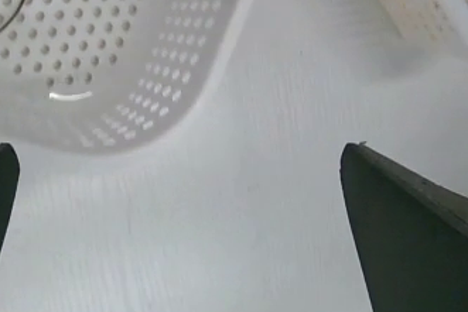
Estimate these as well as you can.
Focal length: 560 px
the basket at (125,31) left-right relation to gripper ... left
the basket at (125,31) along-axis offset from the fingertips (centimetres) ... 18.4
